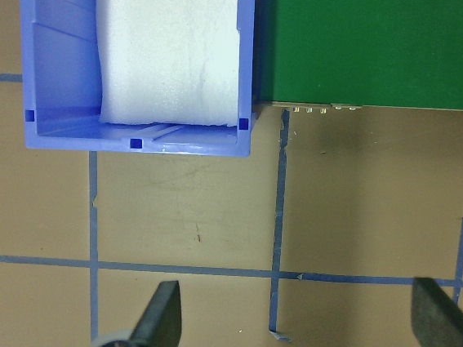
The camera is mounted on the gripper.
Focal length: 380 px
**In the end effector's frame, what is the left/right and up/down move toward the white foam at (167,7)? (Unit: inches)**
left 4.7 inches; up 7.4 inches

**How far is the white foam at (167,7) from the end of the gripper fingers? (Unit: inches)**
roughly 14.1 inches

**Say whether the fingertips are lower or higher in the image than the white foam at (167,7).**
lower

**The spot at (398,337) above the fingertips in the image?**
no

